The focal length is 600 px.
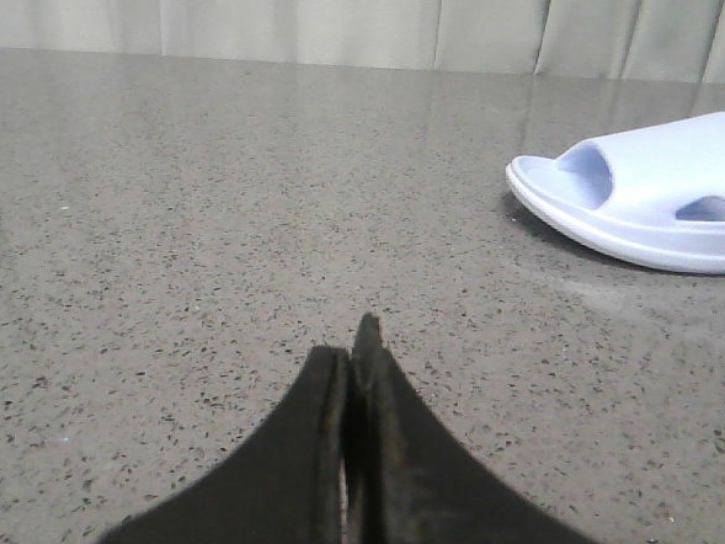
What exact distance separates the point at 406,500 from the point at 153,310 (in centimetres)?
20.9

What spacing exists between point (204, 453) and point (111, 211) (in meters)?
0.20

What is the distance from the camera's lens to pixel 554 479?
0.624 feet

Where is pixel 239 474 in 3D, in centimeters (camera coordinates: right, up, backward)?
(-1.5, -2.4, -7.2)

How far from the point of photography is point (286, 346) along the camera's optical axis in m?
0.24

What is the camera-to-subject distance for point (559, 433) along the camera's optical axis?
207mm

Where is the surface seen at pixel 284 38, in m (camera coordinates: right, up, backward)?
(-0.089, 0.268, -0.688)

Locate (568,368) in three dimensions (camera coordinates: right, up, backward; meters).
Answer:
(0.079, -0.037, -0.236)

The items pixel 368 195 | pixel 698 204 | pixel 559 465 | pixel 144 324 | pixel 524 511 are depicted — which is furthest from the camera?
pixel 368 195

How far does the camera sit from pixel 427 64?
700 millimetres

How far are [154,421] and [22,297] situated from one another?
10.4 centimetres

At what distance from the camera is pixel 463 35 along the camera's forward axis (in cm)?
68.2

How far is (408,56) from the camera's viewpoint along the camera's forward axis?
2.283ft

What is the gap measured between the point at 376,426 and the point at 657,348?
0.647 feet

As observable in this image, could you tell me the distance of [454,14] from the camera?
0.67m

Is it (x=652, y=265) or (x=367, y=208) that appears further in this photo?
(x=367, y=208)

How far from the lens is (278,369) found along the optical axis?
22.7 centimetres

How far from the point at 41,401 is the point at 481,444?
149mm

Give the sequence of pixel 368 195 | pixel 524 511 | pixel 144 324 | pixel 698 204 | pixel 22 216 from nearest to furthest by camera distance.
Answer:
pixel 524 511
pixel 144 324
pixel 698 204
pixel 22 216
pixel 368 195

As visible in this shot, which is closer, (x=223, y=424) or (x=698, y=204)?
(x=223, y=424)

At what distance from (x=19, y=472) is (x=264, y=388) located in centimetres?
7.8

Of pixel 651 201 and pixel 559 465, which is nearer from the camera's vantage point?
pixel 559 465

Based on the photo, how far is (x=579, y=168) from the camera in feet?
1.21
